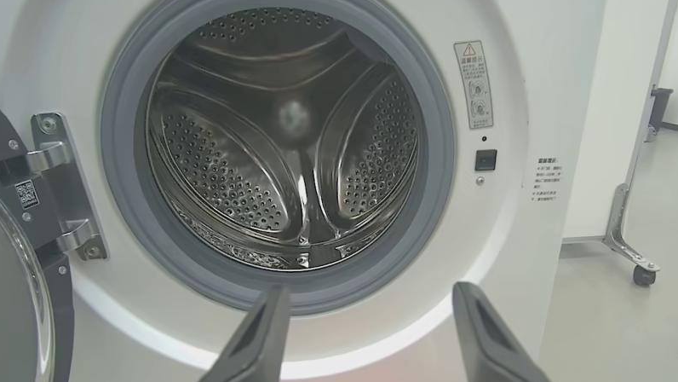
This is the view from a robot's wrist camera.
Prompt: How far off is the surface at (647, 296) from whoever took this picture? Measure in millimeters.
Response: Estimated at 943 millimeters.

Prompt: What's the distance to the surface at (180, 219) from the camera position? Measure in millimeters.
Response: Roughly 431 millimeters.

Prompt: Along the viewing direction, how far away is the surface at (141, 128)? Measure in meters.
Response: 0.369 meters from the camera.

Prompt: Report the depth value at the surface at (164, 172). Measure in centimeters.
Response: About 40.7 centimeters from the camera.

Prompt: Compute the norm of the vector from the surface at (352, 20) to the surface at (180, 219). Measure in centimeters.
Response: ~25.4 centimeters

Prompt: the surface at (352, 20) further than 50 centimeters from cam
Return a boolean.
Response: False

